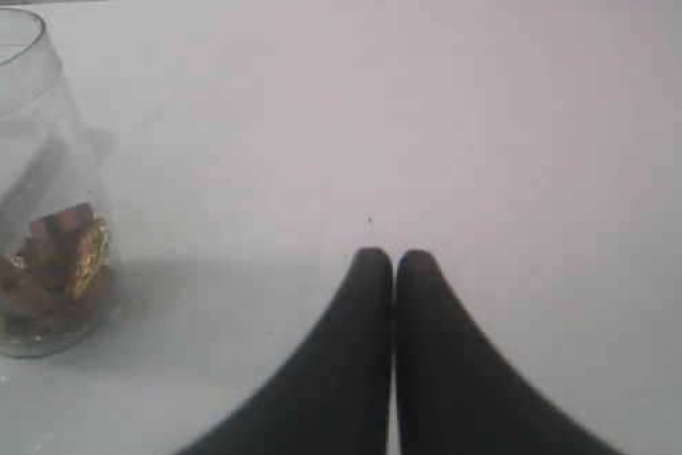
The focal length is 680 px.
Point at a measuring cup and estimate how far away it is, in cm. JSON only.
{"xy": [21, 208], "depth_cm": 25.5}
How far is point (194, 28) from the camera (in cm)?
59.2
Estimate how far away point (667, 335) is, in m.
0.261
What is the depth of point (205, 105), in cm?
46.0
